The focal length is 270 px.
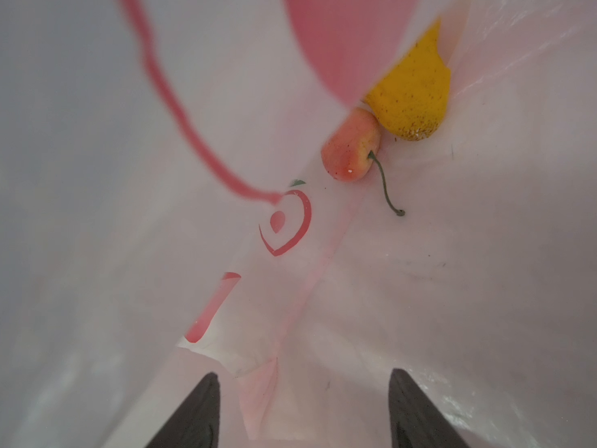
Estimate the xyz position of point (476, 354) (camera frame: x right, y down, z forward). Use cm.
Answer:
(7.6, 5.2, 12.3)

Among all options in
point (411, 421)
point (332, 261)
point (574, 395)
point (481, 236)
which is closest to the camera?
point (411, 421)

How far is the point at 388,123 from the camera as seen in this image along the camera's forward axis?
0.148 m

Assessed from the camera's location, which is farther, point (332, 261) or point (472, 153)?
point (332, 261)

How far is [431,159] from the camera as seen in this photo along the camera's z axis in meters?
0.152

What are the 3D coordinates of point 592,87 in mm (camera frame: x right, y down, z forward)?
(120, -53, 121)

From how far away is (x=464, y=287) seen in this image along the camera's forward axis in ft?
0.433

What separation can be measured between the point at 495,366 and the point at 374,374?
0.171 feet

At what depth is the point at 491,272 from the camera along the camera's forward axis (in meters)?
0.127

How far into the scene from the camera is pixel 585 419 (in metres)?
0.103

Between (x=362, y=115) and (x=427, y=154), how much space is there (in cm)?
4.1

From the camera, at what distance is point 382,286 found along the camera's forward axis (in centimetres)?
15.3

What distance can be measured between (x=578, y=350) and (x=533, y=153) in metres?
0.075

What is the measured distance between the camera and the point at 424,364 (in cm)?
13.3

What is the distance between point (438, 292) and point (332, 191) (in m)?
0.083

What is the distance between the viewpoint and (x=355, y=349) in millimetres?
152

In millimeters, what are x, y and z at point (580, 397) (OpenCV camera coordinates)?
(99, 58, 105)

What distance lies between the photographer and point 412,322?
0.140m

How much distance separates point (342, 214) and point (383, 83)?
7.2 centimetres

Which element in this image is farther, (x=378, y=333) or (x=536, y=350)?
(x=378, y=333)

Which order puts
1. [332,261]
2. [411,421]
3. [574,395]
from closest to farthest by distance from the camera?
[411,421] → [574,395] → [332,261]
